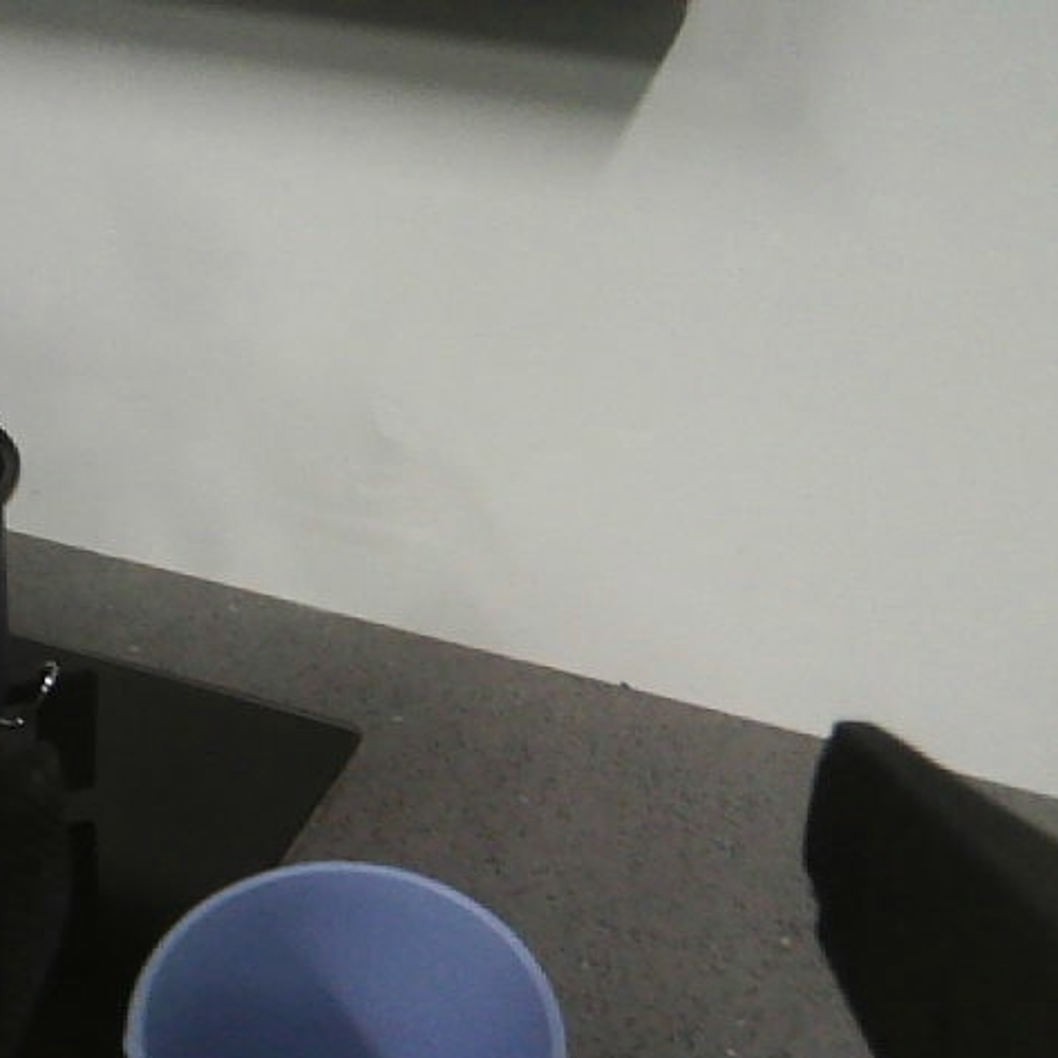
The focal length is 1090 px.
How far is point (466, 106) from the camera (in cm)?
47.5
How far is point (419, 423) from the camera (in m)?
0.53
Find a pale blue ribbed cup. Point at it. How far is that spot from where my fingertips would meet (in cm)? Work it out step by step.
Where the fingertips would meet: pixel (453, 810), depth ≈ 11.7 cm
Pale blue ribbed cup: pixel (332, 967), depth ≈ 25.9 cm
Ahead = object depth - fingertip depth = 25.9 - 11.7 = 14.2 cm
Right of the fingertips ≈ -2.8 cm
Down from the fingertips ≈ 7.5 cm
Straight-line distance = √(ahead² + right² + down²) = √(14.2² + (-2.8)² + 7.5²) = 16.3 cm
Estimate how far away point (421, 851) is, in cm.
42.7
